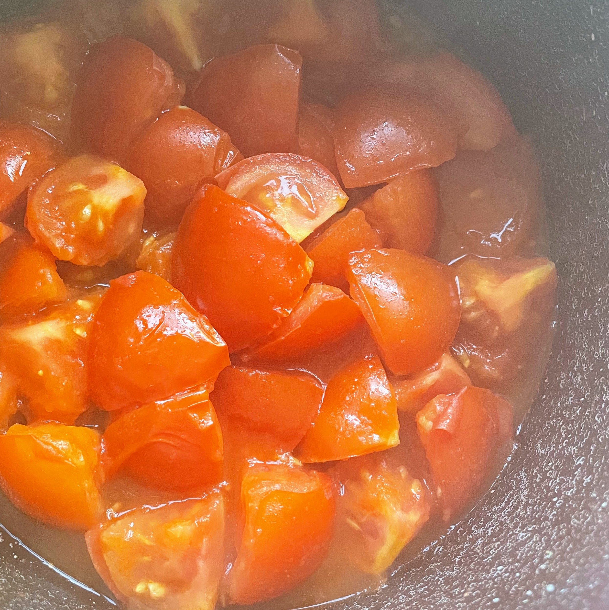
Does a 16mm opening suffice to grasp the tomato chunk near 237,266 across its width?
a: Yes b: No
b
